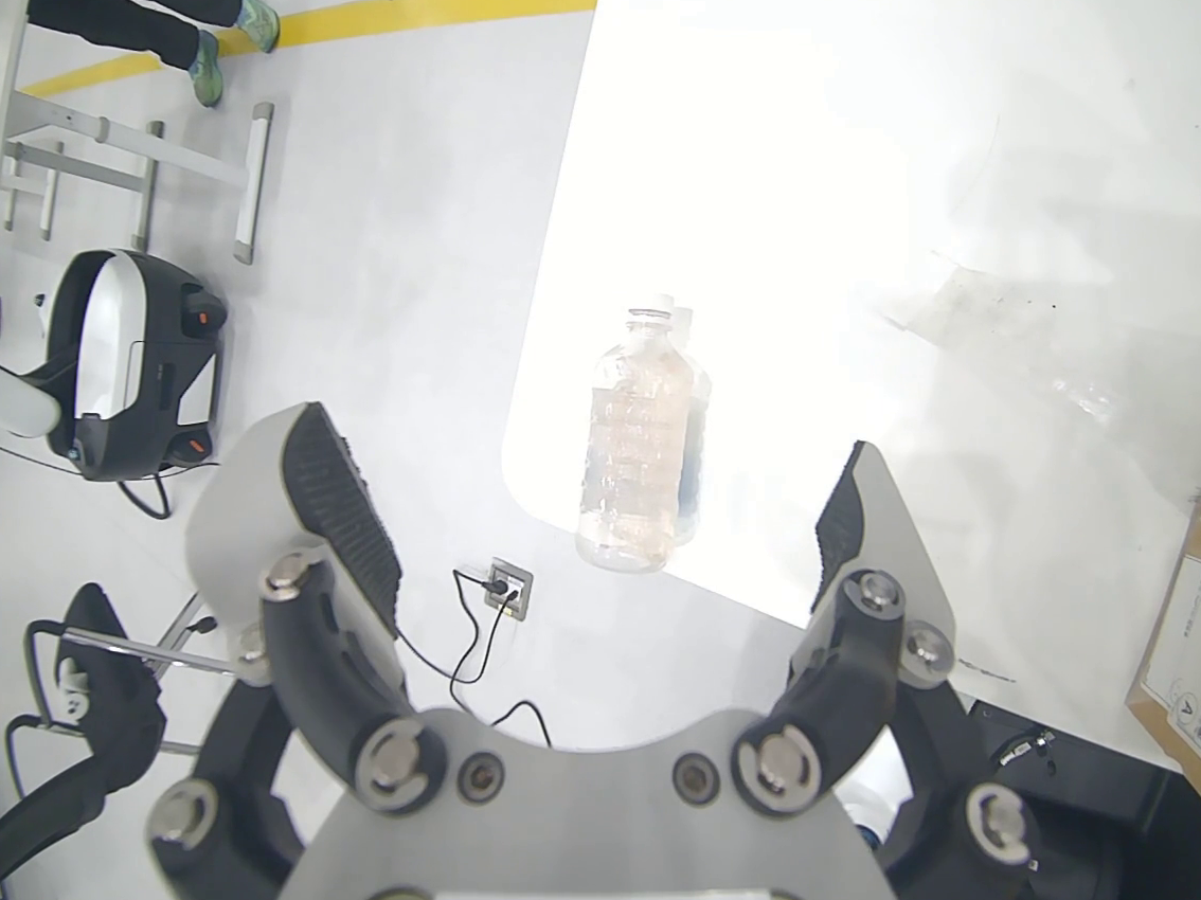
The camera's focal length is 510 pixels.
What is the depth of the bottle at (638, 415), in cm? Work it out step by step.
Real size ≈ 19.3 cm
Edge pixels: (622, 571), (652, 296)
Size in the image = √((652 - 622)² + (571 - 296)²) = 277 px
Depth = focal length × real size / size in the image = 510 × 19.3 / 277 = 35.5 cm
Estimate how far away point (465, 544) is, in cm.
121.4
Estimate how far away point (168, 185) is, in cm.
170.1
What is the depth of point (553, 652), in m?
1.13
